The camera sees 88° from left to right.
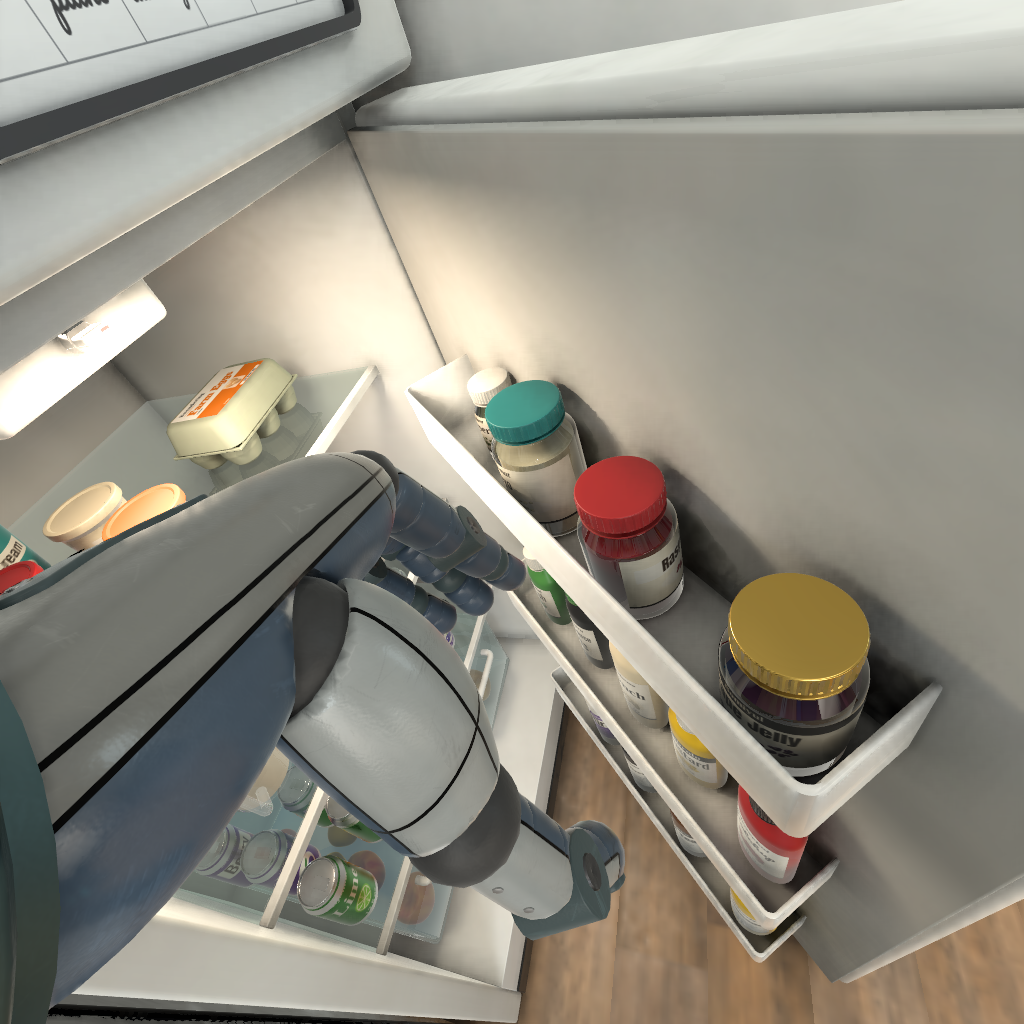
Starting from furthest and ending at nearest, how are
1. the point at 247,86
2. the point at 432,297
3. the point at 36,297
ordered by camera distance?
the point at 432,297 > the point at 247,86 > the point at 36,297

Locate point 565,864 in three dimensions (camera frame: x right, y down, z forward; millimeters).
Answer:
(11, 70, 106)

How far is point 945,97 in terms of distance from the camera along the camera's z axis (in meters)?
0.14

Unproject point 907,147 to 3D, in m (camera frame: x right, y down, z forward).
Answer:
(0.102, -0.094, 0.137)

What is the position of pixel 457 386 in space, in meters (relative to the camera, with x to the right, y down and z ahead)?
(-0.062, -0.143, 0.602)

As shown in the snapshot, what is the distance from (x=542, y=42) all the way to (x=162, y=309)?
1.402ft

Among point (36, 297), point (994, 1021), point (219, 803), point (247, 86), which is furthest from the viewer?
point (994, 1021)

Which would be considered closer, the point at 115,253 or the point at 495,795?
the point at 495,795

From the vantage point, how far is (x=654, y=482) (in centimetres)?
32.2

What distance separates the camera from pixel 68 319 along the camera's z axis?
299 mm

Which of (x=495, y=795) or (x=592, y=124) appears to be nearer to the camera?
(x=495, y=795)

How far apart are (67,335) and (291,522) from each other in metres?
0.44

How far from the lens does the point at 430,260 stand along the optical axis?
51.6 cm

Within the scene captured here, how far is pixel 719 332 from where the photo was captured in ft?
0.76

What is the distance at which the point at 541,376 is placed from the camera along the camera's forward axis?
43.7 cm

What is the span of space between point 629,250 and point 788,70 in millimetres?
93

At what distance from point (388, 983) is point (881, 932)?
19.05 inches

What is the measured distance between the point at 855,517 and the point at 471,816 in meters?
0.21

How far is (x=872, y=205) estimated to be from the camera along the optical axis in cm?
15.1

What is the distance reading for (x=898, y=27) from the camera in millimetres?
155

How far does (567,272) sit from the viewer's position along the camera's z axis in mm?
312

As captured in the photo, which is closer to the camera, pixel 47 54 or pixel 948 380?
pixel 948 380

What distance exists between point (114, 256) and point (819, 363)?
0.39 m
